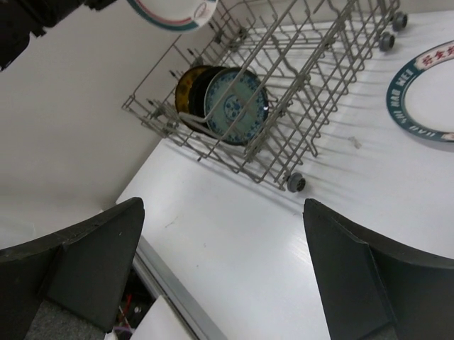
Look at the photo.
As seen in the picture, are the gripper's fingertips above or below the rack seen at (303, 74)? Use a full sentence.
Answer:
In the picture, the gripper's fingertips are below the rack seen at (303, 74).
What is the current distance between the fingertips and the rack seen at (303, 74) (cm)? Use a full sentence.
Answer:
The rack seen at (303, 74) lies roughly 30.3 centimeters from the fingertips.
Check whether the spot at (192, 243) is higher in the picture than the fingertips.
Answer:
No.
